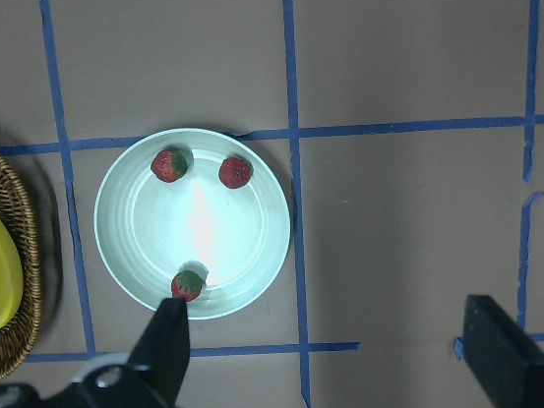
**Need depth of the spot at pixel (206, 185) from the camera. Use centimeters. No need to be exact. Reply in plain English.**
From the viewpoint of this photo, the spot at pixel (206, 185) is 48 centimeters away.

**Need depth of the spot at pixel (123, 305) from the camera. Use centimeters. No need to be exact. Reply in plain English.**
From the viewpoint of this photo, the spot at pixel (123, 305) is 51 centimeters away.

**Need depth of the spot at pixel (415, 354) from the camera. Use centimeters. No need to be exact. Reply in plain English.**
From the viewpoint of this photo, the spot at pixel (415, 354) is 51 centimeters away.

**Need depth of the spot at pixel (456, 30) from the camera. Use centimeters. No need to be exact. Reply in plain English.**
From the viewpoint of this photo, the spot at pixel (456, 30) is 44 centimeters away.

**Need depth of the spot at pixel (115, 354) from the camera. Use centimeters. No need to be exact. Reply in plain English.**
From the viewpoint of this photo, the spot at pixel (115, 354) is 52 centimeters away.

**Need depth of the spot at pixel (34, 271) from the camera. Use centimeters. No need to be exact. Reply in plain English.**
From the viewpoint of this photo, the spot at pixel (34, 271) is 47 centimeters away.

